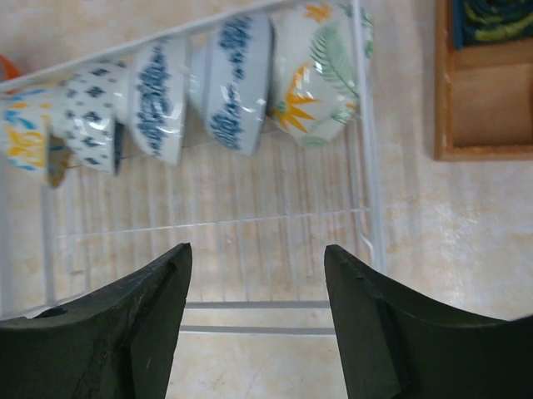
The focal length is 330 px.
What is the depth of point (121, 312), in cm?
7.5
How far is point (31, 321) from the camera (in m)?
0.064
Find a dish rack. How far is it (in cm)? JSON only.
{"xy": [260, 216], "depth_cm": 37.4}
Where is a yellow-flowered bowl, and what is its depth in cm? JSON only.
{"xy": [30, 147], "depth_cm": 30.7}
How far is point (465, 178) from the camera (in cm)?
30.8
